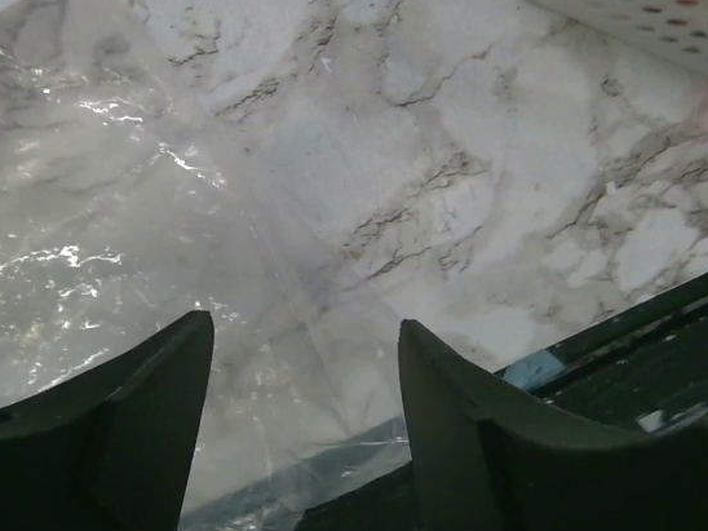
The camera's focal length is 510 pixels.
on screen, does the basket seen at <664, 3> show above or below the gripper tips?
above
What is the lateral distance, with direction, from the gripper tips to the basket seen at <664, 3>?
right 13.3 centimetres
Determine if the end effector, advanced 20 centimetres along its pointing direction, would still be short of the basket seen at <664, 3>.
no
